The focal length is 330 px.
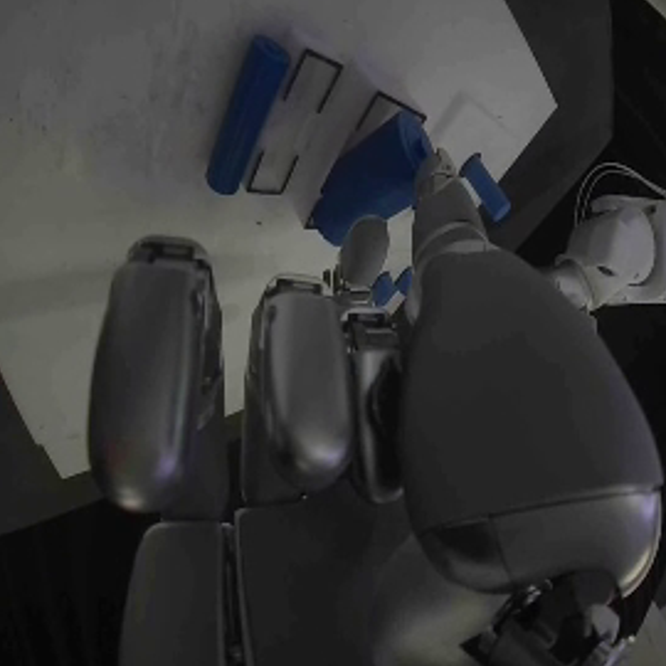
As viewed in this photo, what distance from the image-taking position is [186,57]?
94 millimetres

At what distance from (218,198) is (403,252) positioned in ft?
0.607

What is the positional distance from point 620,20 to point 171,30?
1569mm

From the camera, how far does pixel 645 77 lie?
0.704 metres

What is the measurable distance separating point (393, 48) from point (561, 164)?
0.418 m

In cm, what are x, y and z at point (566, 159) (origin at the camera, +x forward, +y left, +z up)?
(38.8, -35.0, 20.9)

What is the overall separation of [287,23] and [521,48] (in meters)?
0.172

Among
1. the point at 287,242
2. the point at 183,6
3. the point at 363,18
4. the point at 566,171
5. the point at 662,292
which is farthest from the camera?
the point at 566,171

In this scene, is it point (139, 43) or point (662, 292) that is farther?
point (662, 292)

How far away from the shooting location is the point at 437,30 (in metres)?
0.130

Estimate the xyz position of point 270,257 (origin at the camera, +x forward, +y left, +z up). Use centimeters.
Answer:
(20.5, 4.0, 3.7)

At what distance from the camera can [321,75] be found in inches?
4.70

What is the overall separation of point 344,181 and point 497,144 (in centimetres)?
18.3

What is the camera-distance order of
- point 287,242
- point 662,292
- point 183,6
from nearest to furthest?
point 183,6 < point 287,242 < point 662,292

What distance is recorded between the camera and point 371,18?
0.112m

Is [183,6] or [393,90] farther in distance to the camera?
[393,90]

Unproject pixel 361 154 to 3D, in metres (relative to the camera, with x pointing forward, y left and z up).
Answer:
(0.142, -0.011, 0.065)

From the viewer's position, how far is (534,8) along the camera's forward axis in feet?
0.464

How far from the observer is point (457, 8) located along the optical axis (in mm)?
124

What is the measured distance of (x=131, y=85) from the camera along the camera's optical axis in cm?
9.0

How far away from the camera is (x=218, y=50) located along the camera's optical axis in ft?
0.319

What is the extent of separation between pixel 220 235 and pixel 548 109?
1.021 feet

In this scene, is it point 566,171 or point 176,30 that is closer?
point 176,30
